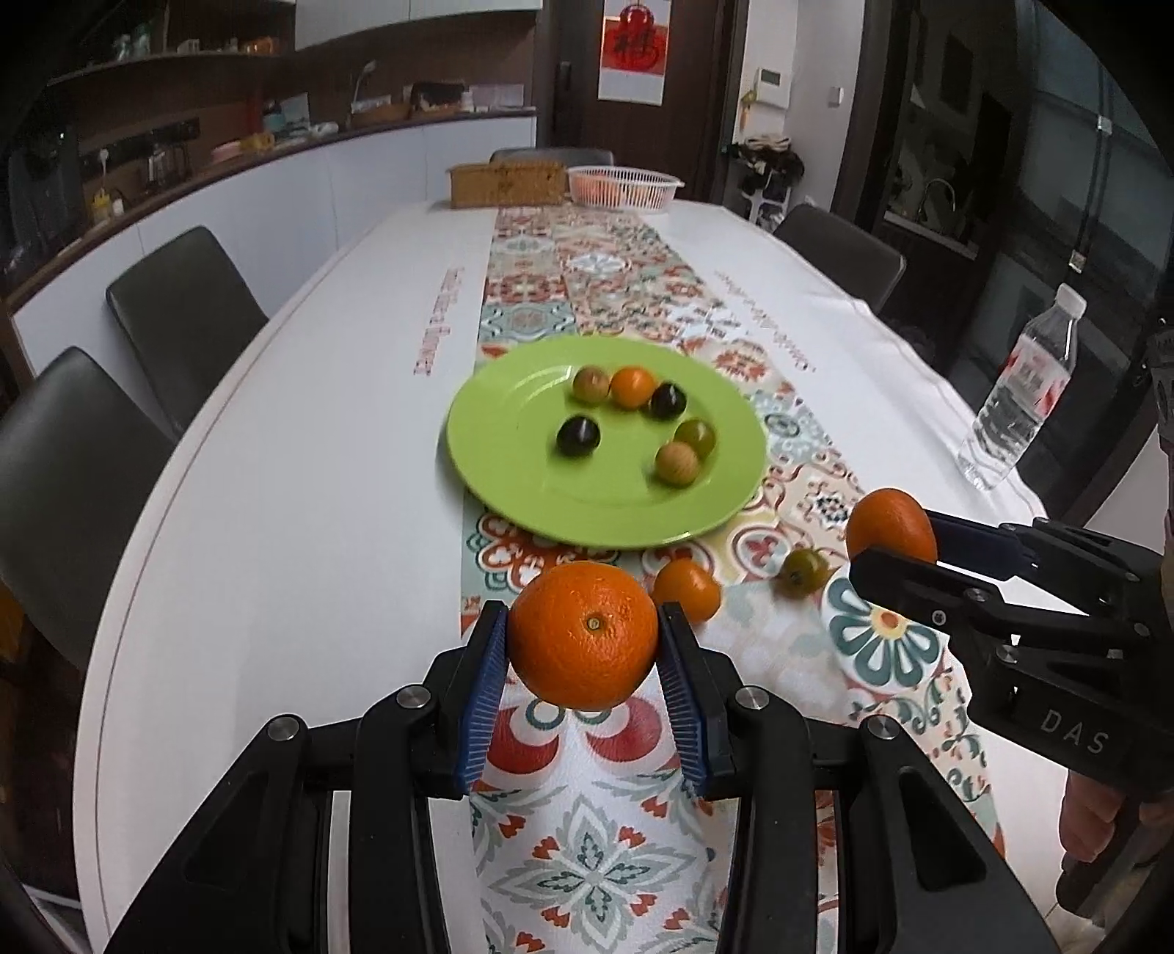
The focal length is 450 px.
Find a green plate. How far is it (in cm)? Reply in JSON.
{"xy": [605, 498], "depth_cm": 26.9}
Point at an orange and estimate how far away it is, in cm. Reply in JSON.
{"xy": [580, 647], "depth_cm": 9.4}
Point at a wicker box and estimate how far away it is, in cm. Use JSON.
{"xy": [540, 180], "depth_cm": 78.0}
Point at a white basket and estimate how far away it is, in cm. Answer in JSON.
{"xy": [596, 187], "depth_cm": 79.4}
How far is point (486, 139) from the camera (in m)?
1.332
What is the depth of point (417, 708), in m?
0.072
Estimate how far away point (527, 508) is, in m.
0.245
